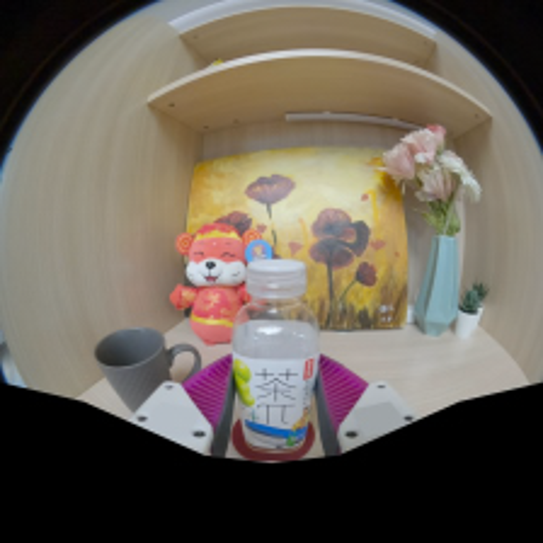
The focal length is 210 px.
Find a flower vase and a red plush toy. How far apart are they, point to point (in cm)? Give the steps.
Flower vase: at (437, 309), depth ≈ 30.6 cm
Red plush toy: at (216, 253), depth ≈ 36.0 cm
Difference in the image plane ≈ 42.4 cm
Depth difference = 36.0 - 30.6 = 5.4 cm
Total distance = √(difference in the image plane² + depth difference²) = √(42.4² + 5.4²) = 42.7 cm
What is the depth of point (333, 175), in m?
0.40
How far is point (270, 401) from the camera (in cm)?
11.0
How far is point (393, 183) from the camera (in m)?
0.37
